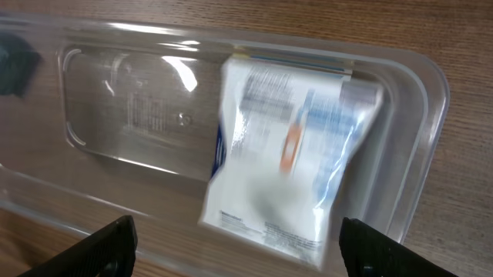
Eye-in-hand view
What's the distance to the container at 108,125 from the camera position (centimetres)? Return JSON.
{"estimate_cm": 26.0}

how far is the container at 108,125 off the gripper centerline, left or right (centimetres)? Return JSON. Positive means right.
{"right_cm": -14.3}

